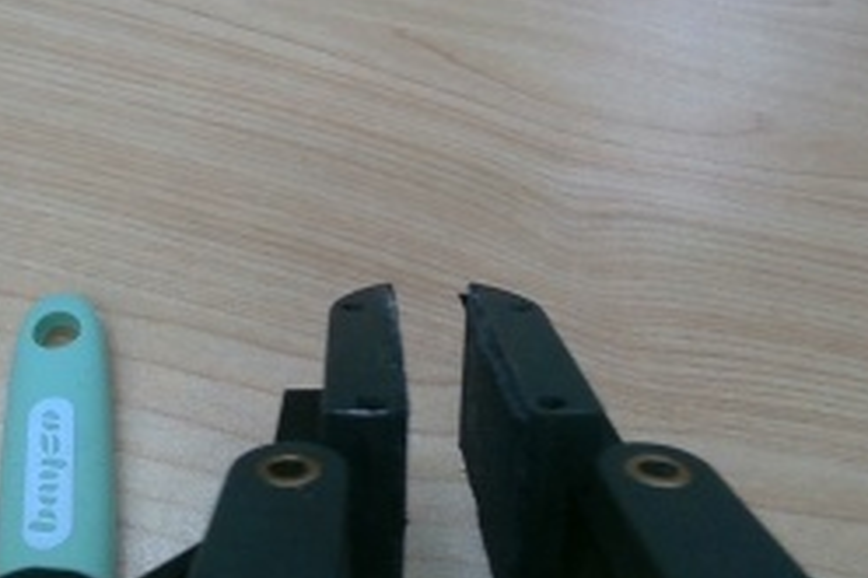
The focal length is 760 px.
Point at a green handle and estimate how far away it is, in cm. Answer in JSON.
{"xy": [54, 502], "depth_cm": 11.5}
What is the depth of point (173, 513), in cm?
12.4
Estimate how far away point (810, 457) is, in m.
0.142
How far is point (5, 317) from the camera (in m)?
0.140
